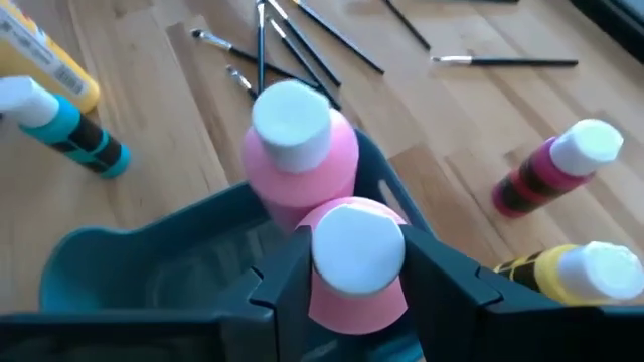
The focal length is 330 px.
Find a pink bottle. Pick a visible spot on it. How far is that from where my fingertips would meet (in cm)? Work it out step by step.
Where the fingertips would meet: pixel (360, 236), depth ≈ 10.9 cm
Pink bottle: pixel (300, 140), depth ≈ 10.6 cm
Forward = object depth - fingertip depth = 10.6 - 10.9 = -0.3 cm
Right of the fingertips ≈ -2.0 cm
Down from the fingertips ≈ -3.2 cm
Total distance = √(forward² + right² + down²) = √((-0.3)² + (-2.0)² + (-3.2)²) = 3.8 cm
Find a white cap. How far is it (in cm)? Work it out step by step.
Position in the image: (292, 109)
Edges: (291, 80), (291, 172)
Size in pixels = 172 - 80 = 92 px
Physical size ≈ 3.3 cm
Depth = focal length · physical size / size in pixels = 330 · 3.3 / 92 = 11.8 cm
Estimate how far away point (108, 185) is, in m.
0.283
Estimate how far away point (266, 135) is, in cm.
10.8
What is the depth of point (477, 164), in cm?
28.3
